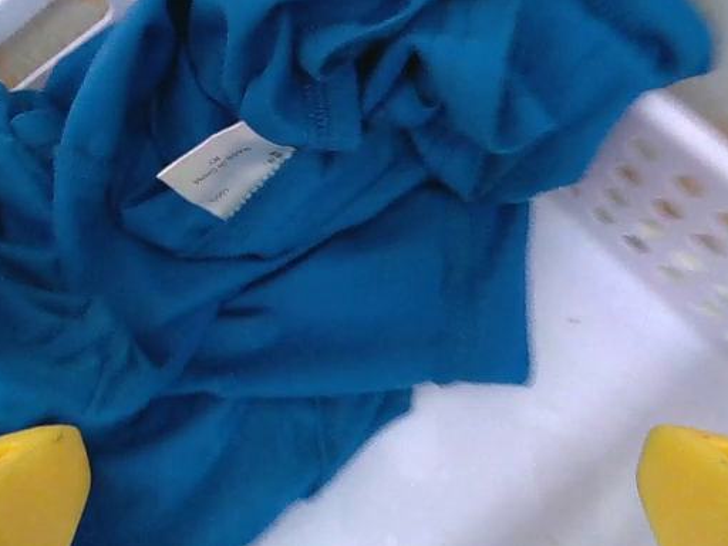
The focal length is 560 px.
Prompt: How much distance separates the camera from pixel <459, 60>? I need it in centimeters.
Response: 13.4 cm.

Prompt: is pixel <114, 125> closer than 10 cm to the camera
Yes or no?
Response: No.

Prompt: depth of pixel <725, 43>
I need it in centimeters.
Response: 15.2 cm.

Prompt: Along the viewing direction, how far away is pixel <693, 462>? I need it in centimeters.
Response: 8.1 cm.

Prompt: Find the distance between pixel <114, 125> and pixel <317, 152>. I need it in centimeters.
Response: 6.1 cm.

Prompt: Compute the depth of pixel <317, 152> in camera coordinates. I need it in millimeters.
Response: 170 mm.

